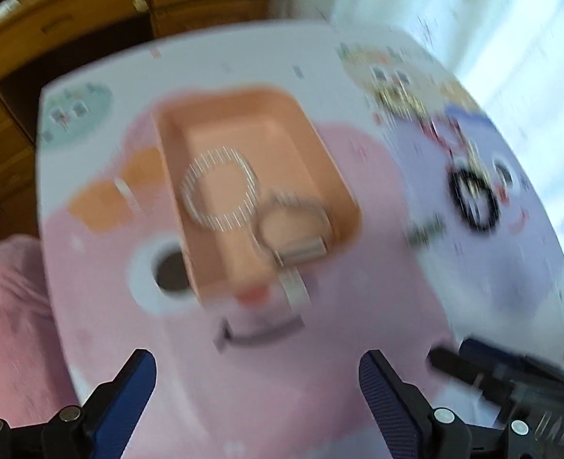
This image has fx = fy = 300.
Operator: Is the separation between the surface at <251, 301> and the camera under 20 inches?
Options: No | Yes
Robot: Yes
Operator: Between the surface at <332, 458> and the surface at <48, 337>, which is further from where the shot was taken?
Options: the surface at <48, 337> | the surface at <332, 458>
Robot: the surface at <48, 337>
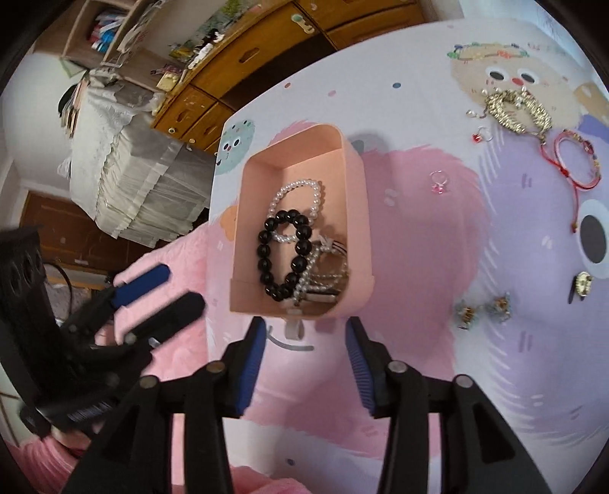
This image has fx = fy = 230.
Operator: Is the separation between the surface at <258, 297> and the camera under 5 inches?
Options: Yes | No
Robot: No
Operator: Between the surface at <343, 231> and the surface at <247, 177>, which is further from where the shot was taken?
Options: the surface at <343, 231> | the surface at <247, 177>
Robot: the surface at <247, 177>
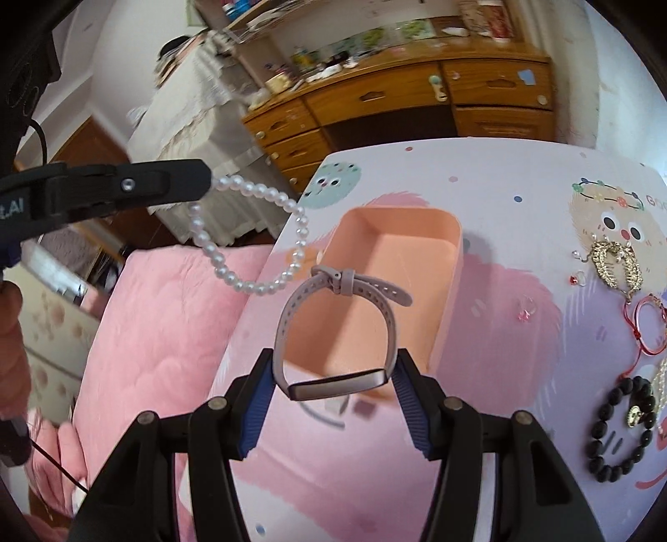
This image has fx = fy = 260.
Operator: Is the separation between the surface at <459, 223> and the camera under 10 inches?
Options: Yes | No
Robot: Yes
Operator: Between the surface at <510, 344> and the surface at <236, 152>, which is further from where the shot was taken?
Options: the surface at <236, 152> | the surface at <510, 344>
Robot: the surface at <236, 152>
